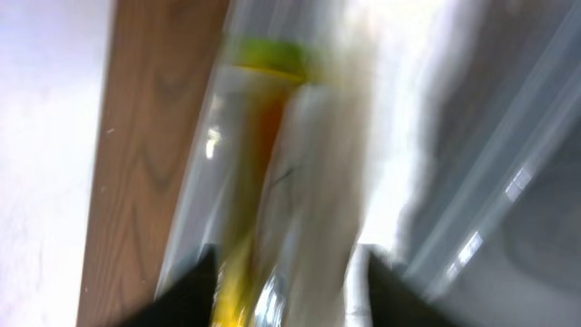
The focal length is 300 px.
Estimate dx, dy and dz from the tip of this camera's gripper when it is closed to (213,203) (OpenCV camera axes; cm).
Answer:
(-7.2, 0.6, 19.1)

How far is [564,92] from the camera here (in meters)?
0.17

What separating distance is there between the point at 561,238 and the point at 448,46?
0.14 metres

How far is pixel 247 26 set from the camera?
0.23 m

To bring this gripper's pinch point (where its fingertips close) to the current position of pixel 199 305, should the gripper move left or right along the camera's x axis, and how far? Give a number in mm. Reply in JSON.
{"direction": "left", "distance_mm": 25}

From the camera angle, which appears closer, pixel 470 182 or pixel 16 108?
pixel 470 182

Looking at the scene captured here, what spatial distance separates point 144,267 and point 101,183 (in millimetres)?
110

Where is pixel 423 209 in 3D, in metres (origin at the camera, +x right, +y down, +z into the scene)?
(0.098, 0.034, 0.212)

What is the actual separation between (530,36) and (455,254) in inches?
5.85

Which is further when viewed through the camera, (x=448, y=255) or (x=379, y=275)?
(x=448, y=255)

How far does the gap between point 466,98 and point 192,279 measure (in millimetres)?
194

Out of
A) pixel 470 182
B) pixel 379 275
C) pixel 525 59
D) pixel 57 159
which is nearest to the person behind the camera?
pixel 379 275

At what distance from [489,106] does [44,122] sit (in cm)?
36.4

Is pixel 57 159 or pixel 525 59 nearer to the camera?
pixel 525 59

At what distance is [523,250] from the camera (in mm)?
194

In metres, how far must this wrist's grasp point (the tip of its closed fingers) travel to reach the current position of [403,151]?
0.13

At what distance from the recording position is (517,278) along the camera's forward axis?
0.653ft

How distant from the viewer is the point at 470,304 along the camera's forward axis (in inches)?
8.51

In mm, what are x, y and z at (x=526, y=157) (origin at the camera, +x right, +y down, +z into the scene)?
(150, -3, 184)

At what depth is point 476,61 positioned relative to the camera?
184 mm

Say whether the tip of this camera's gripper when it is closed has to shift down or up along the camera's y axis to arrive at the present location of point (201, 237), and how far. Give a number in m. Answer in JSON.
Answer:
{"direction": "down", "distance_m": 0.043}

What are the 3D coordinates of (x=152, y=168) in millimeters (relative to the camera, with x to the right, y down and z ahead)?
(-142, 7, 307)

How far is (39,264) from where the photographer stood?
0.33 metres

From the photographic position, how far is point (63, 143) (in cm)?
29.5

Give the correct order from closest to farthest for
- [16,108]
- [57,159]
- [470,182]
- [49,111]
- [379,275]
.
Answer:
[379,275] → [470,182] → [16,108] → [49,111] → [57,159]

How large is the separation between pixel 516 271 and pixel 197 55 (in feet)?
0.97

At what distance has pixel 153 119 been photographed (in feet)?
0.96
